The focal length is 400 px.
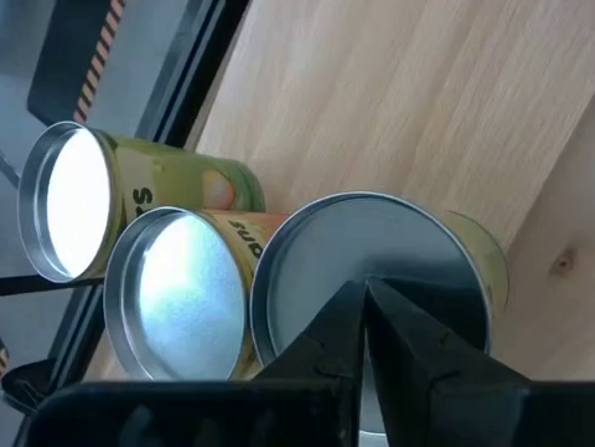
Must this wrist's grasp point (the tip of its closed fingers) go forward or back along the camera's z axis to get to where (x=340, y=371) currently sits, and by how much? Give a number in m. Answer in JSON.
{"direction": "back", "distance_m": 0.049}

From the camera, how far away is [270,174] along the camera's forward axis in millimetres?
241

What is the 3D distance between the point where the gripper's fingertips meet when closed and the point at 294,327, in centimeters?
2.6

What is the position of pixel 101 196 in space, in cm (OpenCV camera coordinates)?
(-7.8, -1.1, 16.5)

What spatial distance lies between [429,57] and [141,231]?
154 mm

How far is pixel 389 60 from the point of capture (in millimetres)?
203

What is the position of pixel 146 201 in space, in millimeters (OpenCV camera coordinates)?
(-62, -9, 172)

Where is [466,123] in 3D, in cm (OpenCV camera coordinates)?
(8.0, -4.7, 18.3)

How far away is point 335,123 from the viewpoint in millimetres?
219

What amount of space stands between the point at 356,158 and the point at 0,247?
2526 millimetres

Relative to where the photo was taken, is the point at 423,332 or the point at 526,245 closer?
the point at 423,332

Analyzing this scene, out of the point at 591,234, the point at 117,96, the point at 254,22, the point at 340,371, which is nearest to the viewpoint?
the point at 340,371

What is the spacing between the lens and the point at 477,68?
0.181 meters

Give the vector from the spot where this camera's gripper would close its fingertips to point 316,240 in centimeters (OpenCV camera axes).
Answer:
(-1.3, -1.5, 0.9)

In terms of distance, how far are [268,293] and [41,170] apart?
0.437ft

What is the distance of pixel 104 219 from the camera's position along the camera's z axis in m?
0.164

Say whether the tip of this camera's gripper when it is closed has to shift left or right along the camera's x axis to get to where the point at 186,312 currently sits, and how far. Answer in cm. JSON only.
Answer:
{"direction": "left", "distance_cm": 5.6}

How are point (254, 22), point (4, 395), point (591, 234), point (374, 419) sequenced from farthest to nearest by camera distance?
point (4, 395) → point (254, 22) → point (591, 234) → point (374, 419)

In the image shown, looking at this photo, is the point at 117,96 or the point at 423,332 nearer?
the point at 423,332

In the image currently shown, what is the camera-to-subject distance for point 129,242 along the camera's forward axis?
0.156 meters

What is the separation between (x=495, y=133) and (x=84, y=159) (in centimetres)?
17.8

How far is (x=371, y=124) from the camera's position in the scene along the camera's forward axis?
20.8 centimetres

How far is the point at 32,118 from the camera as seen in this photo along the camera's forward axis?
201.1 cm

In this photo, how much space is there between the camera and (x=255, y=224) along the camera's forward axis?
154mm

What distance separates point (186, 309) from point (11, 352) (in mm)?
2489

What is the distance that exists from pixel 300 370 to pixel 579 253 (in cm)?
19.5

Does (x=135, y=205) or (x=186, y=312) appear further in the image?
(x=135, y=205)
